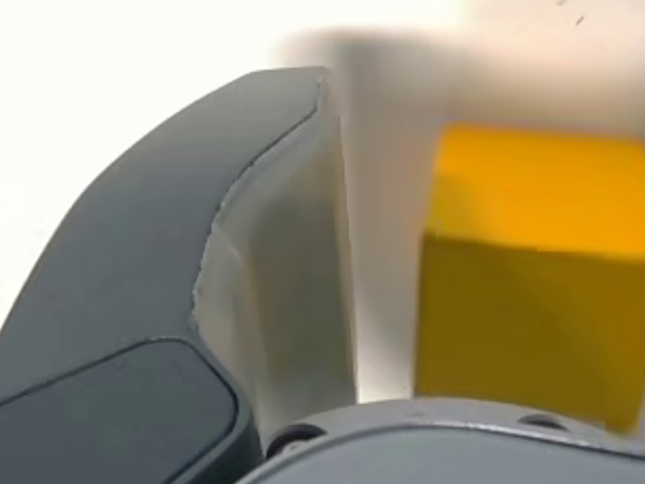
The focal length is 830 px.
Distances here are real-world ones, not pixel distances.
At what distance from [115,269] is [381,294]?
11.9 cm

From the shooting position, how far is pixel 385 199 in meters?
0.182

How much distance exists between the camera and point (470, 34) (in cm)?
15.6

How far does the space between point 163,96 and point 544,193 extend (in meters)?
0.085

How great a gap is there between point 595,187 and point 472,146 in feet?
0.083

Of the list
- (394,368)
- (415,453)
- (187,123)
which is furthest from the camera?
(394,368)

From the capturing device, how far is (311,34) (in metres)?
0.162

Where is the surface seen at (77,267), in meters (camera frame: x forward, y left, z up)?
(0.085, 0.025, -0.002)

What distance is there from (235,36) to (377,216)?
1.99 inches

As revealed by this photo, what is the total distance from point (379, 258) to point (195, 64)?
6.1 centimetres

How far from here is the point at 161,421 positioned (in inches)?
2.76

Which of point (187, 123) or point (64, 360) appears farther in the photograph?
point (187, 123)

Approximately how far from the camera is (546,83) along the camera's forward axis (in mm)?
158

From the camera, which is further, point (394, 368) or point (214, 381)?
point (394, 368)

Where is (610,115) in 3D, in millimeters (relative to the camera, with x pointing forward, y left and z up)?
(159, -56, 25)

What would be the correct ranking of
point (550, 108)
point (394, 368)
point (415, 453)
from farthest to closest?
point (394, 368)
point (550, 108)
point (415, 453)

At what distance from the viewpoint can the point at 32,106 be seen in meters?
0.187

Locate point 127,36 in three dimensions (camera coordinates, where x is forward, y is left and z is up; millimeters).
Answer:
(172, 41, 44)

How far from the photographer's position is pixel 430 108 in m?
0.167

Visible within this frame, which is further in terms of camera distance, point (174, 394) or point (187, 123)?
point (187, 123)

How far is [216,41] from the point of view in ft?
0.551

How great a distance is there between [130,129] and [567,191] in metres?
0.098

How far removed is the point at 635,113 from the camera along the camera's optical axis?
158 mm
